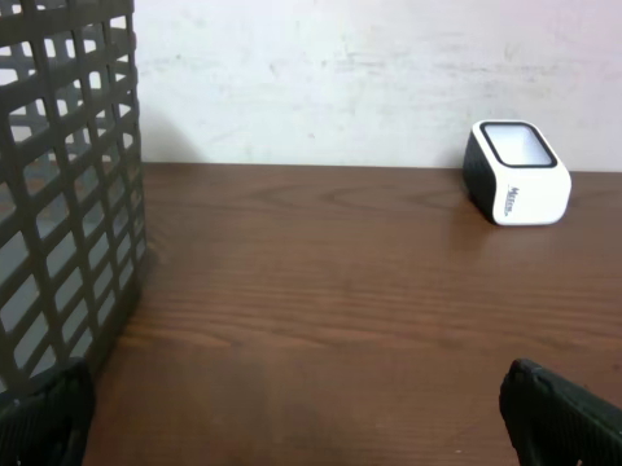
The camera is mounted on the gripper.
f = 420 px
**The point at (x=372, y=310) is how far from the point at (x=237, y=209)? Answer in cm. Leave out the unit.**
22.2

**The point at (x=463, y=48) is how far from the point at (x=284, y=372)? Answer in cm. Leave out the unit.**
47.1

**The point at (x=143, y=348) is how far from the point at (x=556, y=272)? Answer in cm. Leave out the unit.**
38.7

**What distance separates the point at (x=372, y=310) from the camera? Answer in cm. Leave out the unit.**
36.3

